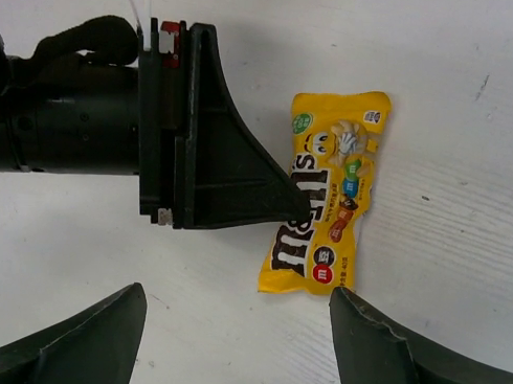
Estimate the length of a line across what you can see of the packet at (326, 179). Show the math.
Real span ≈ 12.2 cm
Endpoints: (306, 290), (343, 95)
Span in pixels = √((343 − 306)² + (290 − 95)²) = 198 px
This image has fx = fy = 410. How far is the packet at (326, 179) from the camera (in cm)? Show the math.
Distance = focal length × real span / span in pixels = 410 × 12.2 / 198 = 25.3 cm
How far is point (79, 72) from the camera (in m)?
0.192
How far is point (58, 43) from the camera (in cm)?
18.9
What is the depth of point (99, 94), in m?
0.192
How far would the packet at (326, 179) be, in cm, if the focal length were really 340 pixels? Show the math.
Distance = focal length × real span / span in pixels = 340 × 12.2 / 198 = 20.9 cm
